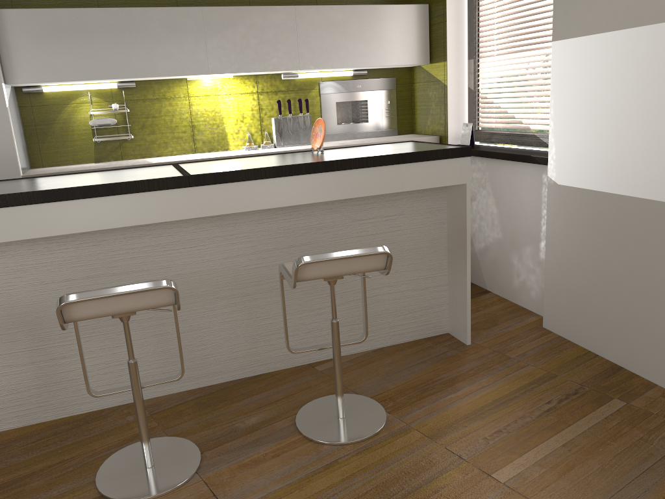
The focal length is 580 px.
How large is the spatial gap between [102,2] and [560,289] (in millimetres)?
3488

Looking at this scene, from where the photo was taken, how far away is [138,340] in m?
2.87

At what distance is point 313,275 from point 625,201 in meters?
1.61

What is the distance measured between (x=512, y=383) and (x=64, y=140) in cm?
330

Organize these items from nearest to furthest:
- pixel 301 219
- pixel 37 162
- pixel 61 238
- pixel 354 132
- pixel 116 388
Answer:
pixel 116 388 < pixel 61 238 < pixel 301 219 < pixel 37 162 < pixel 354 132

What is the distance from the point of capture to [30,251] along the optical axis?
2.61 m

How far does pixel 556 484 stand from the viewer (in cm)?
212

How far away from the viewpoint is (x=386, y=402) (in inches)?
109

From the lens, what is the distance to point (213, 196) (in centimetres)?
263

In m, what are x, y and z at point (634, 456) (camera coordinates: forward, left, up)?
(2.25, -1.18, -0.81)

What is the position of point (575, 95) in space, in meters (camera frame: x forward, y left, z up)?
(2.99, -1.26, 0.80)

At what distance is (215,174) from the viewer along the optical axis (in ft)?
8.57

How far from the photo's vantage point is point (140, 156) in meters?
4.19

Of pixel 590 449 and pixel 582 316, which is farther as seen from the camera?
pixel 582 316

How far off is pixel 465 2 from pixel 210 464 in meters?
3.58

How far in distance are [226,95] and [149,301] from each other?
2.64 m

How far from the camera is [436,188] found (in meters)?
3.26

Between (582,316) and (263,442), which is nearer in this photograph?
(263,442)

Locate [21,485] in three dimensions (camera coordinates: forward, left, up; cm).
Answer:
(232, 125, -95)

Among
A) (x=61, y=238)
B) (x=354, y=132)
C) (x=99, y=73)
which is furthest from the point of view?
(x=354, y=132)

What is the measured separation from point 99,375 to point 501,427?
1914 mm

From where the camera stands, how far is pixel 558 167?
10.4 ft
